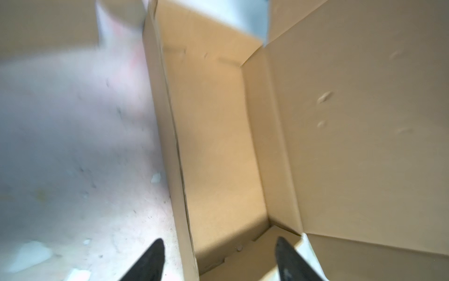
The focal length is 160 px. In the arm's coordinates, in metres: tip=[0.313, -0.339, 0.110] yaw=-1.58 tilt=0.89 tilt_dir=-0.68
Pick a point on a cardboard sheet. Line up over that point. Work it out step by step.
Cardboard sheet: pixel (44, 26)
Spot straight below the gripper: (161, 219)
Offset right in the picture: about -0.109 m
Offset up in the picture: about 0.161 m
Picture right, in the arm's axes = (cos(yaw), sin(yaw)) = (cos(-1.58), sin(-1.58)) = (-0.009, -1.000)
Picture up, in the arm's axes = (-sin(yaw), cos(yaw)) = (1.000, -0.009)
Move = offset right * picture right + offset up * picture up = -0.109 * (-0.009, -1.000) + 0.161 * (1.000, -0.009) = (0.162, 0.108) m
New position = tip + move = (0.313, -0.339) + (0.162, 0.108) = (0.475, -0.231) m
Distance to move = sqrt(0.162^2 + 0.108^2) = 0.195 m
Already lined up (within 0.02 m)? 0.195 >= 0.02, so no
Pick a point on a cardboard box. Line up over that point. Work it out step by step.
Cardboard box: pixel (304, 132)
Spot straight below the gripper: (161, 219)
Offset right in the picture: about 0.158 m
Offset up in the picture: about 0.098 m
Picture right, in the arm's axes = (cos(yaw), sin(yaw)) = (cos(-1.58), sin(-1.58)) = (-0.009, -1.000)
Picture up, in the arm's axes = (-sin(yaw), cos(yaw)) = (1.000, -0.009)
Move = offset right * picture right + offset up * picture up = 0.158 * (-0.009, -1.000) + 0.098 * (1.000, -0.009) = (0.097, -0.159) m
New position = tip + move = (0.313, -0.339) + (0.097, -0.159) = (0.410, -0.498) m
Distance to move = sqrt(0.097^2 + (-0.159)^2) = 0.186 m
Already lined up (within 0.02 m)? 0.186 >= 0.02, so no
